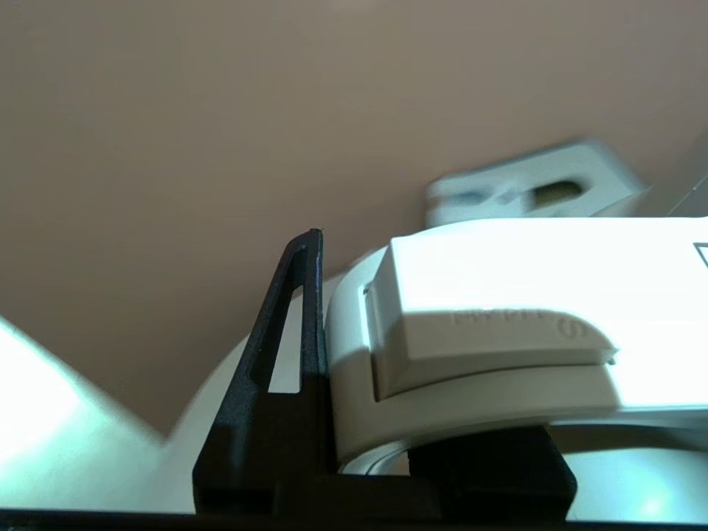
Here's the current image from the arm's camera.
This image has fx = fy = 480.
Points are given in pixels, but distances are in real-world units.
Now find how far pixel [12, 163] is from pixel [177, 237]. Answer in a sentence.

The distance is about 0.154 metres.

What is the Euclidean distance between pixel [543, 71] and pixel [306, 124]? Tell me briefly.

approx 0.216 metres

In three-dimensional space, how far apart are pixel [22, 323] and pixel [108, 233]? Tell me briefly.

Straight line: 0.177 metres.

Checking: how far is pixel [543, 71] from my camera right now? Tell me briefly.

0.439 metres or so.

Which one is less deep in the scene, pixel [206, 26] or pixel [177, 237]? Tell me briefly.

Pixel [206, 26], it seems.

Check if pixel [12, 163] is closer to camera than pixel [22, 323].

Yes

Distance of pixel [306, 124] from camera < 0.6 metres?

Yes

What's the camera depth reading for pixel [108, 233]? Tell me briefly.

About 0.450 metres.

